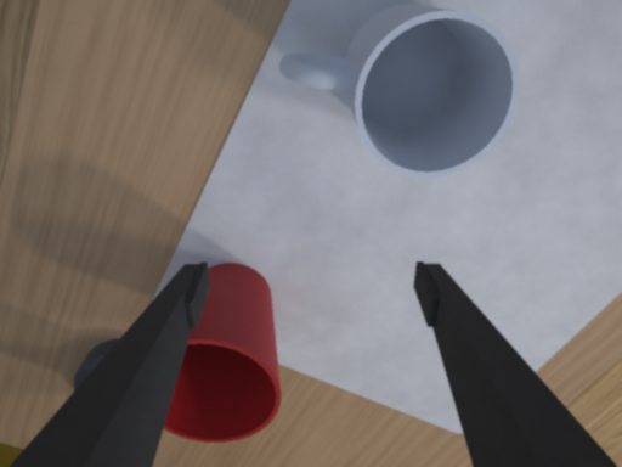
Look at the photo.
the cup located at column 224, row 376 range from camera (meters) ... 0.322
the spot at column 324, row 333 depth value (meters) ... 0.370
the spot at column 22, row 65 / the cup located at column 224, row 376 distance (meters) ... 0.908
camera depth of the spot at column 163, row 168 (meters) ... 0.302
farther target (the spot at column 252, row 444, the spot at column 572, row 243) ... spot at column 252, row 444
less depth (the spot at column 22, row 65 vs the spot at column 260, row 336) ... spot at column 260, row 336
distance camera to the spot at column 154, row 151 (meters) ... 0.296
